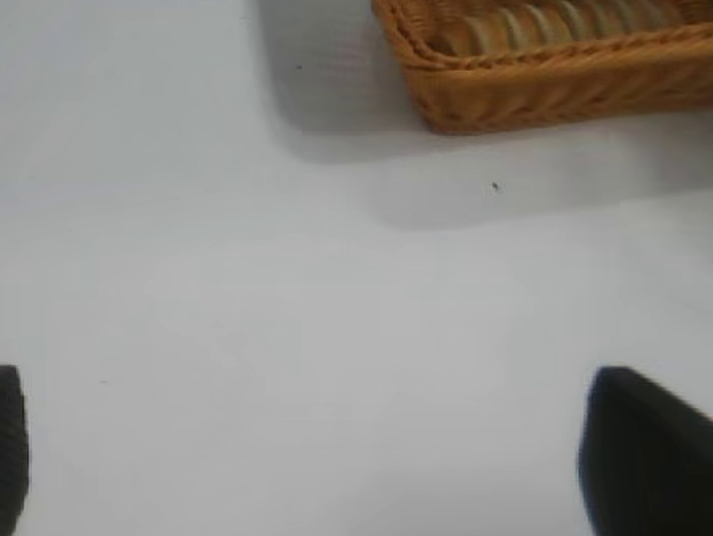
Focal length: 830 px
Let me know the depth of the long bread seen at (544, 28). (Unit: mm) Looks like 488 mm.
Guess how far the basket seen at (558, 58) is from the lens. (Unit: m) 0.381 m, roughly.
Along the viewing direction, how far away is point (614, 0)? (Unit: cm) Somewhere near 50.4 cm.
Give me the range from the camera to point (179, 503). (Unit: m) 0.333 m, roughly.
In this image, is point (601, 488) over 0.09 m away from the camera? yes
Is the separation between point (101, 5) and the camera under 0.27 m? no
